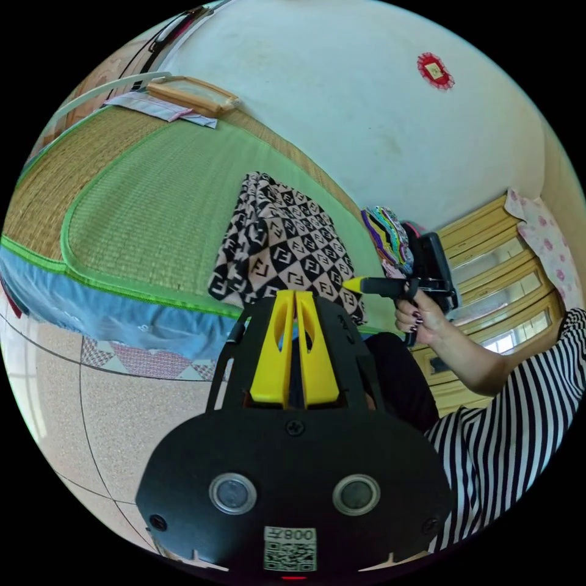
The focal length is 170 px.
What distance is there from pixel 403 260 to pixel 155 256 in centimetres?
165.6

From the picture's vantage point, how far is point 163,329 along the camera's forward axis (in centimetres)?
24.8

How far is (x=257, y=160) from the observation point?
1.739 ft

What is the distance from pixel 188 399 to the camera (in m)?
0.655

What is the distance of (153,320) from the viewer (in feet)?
0.711

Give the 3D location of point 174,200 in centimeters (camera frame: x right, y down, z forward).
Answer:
(-24.9, -19.8, 26.1)

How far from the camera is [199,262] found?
0.873 ft

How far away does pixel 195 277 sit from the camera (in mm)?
252

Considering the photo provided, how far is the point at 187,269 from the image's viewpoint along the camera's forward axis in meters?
0.247

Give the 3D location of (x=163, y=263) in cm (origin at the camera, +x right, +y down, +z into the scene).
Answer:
(-21.2, -5.4, 22.1)

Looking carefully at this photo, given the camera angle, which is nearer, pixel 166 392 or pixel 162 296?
pixel 162 296

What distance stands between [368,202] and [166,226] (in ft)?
5.457

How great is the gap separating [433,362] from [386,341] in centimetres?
167.7

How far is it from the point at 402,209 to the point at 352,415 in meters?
1.985

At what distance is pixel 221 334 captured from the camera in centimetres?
30.4

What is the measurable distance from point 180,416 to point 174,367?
0.251 metres

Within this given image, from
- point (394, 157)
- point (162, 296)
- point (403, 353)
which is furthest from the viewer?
point (394, 157)

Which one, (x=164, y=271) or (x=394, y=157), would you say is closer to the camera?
(x=164, y=271)

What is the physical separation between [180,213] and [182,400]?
32.62 inches

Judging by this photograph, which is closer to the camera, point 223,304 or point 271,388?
point 271,388

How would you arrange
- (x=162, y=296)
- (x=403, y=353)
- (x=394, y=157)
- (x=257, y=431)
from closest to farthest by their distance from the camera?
(x=257, y=431), (x=162, y=296), (x=403, y=353), (x=394, y=157)

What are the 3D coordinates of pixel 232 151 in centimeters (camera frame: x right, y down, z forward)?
(-22.6, -51.7, 44.8)

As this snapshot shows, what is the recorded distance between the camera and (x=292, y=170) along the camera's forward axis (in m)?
0.707
